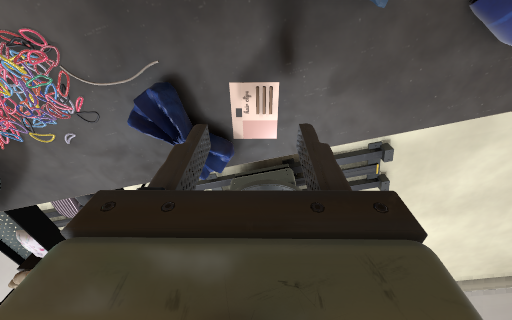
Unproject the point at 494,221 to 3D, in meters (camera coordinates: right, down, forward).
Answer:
(1.463, 0.377, 1.309)

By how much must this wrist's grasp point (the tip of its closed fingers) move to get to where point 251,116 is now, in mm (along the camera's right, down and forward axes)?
(-2, -23, 42)

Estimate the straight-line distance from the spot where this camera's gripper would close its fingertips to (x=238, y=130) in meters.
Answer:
0.054

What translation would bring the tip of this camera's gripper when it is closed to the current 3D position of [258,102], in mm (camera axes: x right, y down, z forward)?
(4, -34, 32)

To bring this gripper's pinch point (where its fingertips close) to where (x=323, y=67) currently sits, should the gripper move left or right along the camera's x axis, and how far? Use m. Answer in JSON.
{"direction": "right", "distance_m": 0.059}

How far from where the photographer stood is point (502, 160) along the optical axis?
1.057 meters

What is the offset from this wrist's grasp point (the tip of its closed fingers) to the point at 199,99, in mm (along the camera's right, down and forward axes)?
(-50, -37, 35)

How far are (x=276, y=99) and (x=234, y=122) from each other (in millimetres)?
46

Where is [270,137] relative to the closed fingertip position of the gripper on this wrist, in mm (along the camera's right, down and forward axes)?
(17, -4, 55)

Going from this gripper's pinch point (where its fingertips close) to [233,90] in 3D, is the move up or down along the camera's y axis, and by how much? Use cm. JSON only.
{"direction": "up", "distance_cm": 4.4}

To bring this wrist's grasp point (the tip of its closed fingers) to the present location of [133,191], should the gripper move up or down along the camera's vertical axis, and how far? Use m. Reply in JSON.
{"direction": "down", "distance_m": 0.030}

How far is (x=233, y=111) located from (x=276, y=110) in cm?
4.1

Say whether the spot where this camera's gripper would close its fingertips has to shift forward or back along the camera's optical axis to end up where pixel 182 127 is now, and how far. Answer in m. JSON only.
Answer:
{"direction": "forward", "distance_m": 0.027}

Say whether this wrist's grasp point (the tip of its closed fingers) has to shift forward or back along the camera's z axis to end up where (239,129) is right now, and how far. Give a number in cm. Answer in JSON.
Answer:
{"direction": "forward", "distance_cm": 5.0}

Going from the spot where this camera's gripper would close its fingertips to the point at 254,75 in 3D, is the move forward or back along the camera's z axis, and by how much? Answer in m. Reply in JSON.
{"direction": "forward", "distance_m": 0.022}

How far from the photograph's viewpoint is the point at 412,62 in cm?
17.6

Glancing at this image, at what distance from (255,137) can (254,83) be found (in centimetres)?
5.4

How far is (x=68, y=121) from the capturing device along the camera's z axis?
0.213 m

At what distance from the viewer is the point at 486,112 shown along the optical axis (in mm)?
199

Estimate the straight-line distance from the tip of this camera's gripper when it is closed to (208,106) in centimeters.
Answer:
6.6
